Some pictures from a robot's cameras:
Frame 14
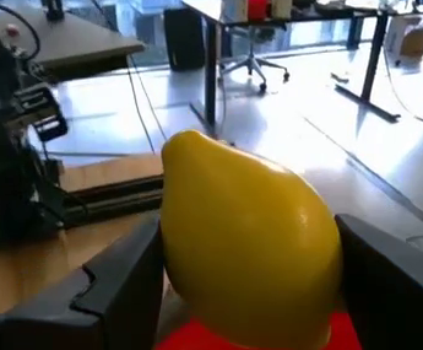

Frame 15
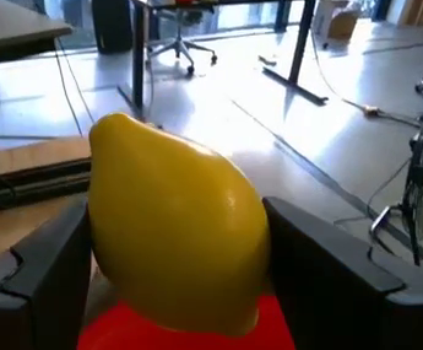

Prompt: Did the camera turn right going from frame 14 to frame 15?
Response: yes

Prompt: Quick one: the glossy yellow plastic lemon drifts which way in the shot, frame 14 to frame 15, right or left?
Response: left

